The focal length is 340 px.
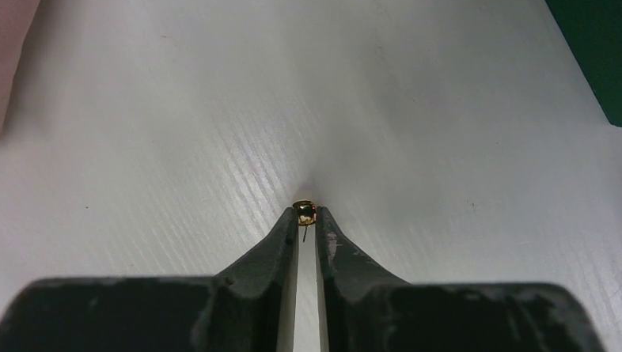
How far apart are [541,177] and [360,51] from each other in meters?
0.09

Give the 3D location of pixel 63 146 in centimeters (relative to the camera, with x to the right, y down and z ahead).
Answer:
(-11.1, -1.3, 15.2)

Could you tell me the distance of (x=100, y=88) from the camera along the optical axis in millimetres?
143

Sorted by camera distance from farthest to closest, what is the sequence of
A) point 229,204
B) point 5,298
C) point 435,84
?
1. point 5,298
2. point 229,204
3. point 435,84

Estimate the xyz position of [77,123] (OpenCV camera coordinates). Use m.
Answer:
(-0.102, -0.023, 0.148)

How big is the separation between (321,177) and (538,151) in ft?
0.29

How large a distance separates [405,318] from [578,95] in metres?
0.14

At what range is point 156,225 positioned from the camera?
0.16 m

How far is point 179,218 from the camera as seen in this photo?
0.16m

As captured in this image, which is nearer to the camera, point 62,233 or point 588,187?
point 588,187

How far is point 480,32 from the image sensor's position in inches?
4.96

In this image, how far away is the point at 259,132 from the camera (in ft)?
0.47

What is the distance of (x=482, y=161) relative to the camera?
0.14 m

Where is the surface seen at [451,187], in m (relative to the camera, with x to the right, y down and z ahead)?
(0.059, 0.005, 0.143)

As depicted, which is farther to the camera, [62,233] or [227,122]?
[62,233]

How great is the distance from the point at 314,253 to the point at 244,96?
75 mm

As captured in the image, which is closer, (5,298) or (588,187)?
(588,187)

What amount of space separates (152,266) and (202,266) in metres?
0.03

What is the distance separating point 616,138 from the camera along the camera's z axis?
0.13m

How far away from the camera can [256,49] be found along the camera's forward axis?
0.439 feet

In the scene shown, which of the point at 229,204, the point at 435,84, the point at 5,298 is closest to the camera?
the point at 435,84

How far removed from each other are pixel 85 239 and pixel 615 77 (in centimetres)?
22.6

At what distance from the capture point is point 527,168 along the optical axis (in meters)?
0.14
